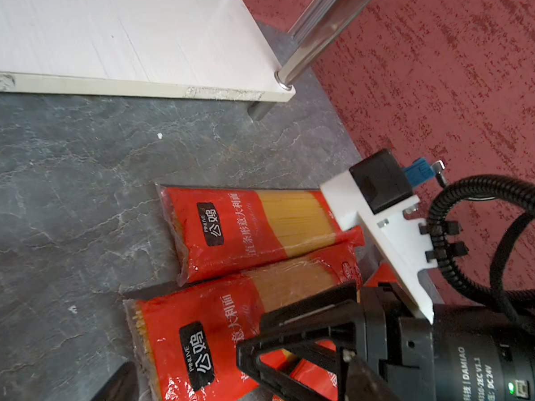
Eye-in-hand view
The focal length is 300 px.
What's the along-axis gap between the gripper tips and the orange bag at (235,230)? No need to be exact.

19 centimetres

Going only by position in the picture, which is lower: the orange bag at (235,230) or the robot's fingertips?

the robot's fingertips

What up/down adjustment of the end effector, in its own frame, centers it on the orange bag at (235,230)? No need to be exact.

7 centimetres down

